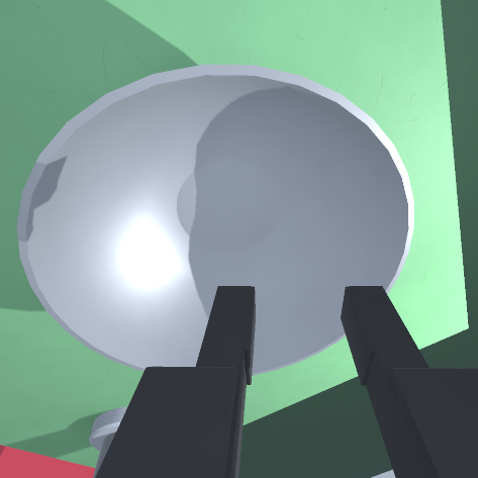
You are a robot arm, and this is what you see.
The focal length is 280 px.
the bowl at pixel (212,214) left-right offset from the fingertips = left 5.4 cm
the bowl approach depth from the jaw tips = 11.3 cm
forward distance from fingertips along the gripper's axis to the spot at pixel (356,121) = 4.7 cm
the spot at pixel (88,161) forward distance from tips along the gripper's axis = 5.1 cm
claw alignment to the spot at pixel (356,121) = right 2.5 cm / up 5.7 cm
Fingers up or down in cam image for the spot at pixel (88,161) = up
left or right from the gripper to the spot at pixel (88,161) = left
